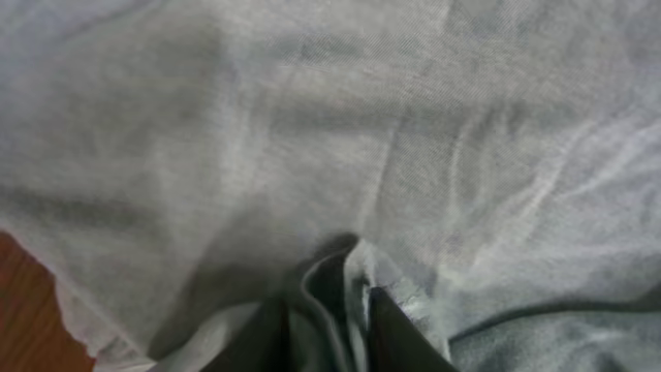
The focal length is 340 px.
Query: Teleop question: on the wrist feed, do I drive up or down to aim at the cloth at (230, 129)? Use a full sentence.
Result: To point straight at the cloth at (230, 129), the robot's hand shifts in its camera picture up.
